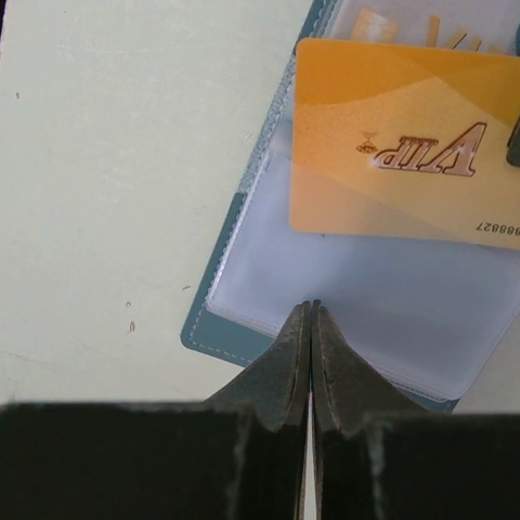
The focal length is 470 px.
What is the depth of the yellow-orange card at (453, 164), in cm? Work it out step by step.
Actual size ≈ 5.1 cm
Opposite edges: (447, 239), (464, 51)
Size in the image = sqrt((464 - 447)^2 + (239 - 51)^2) = 189 px
Depth = focal length * actual size / size in the image = 470 * 5.1 / 189 = 12.7 cm
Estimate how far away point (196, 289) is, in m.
0.159
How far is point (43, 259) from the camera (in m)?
0.151
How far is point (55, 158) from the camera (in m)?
0.140
